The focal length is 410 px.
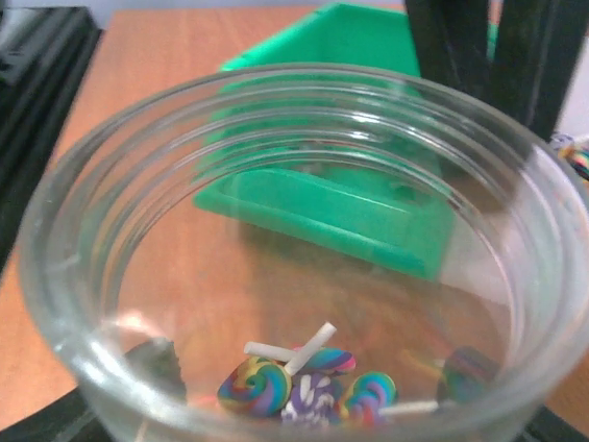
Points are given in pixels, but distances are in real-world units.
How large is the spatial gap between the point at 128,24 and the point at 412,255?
491 millimetres

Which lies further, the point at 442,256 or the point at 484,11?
the point at 442,256

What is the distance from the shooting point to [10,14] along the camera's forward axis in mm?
535

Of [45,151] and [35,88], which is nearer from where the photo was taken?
[45,151]

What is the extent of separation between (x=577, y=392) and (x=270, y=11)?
551 mm

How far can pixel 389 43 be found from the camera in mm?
276

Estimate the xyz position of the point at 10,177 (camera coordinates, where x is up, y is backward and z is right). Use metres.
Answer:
(0.029, -0.277, -0.189)

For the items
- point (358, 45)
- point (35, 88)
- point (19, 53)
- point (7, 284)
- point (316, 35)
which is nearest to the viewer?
point (7, 284)

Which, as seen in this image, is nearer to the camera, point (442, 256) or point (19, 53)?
point (442, 256)

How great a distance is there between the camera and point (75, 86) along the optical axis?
408 millimetres

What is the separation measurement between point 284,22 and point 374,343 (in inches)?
18.37

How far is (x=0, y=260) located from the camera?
219mm

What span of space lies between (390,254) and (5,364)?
15.9 centimetres

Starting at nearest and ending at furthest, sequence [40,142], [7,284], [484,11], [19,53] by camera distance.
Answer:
[484,11] → [7,284] → [40,142] → [19,53]

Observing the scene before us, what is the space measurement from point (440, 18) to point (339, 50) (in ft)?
0.692

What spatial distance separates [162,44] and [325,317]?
39.4 centimetres

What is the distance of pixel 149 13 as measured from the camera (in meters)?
0.539

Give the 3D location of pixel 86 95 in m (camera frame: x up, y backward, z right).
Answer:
(0.106, -0.348, -0.175)

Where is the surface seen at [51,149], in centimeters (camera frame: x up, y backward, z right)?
(5.3, -30.5, -17.9)

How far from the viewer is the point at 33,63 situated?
40.7 centimetres

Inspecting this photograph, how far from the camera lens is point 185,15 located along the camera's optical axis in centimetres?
53.3

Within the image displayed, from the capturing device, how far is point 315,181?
0.579 ft

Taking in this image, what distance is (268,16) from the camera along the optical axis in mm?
536
